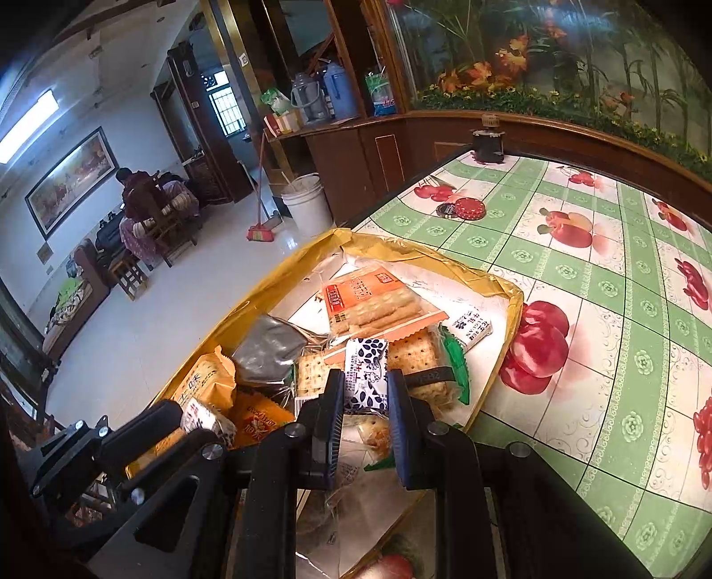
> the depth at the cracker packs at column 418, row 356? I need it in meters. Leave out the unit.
0.149
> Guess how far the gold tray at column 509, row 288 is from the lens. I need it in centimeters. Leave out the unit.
16.8
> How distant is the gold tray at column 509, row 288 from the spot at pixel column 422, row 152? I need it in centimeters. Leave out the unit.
126.3
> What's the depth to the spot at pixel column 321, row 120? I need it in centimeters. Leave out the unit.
127.8
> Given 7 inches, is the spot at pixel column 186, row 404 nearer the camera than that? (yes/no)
yes
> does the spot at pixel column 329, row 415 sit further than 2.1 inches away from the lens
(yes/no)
yes
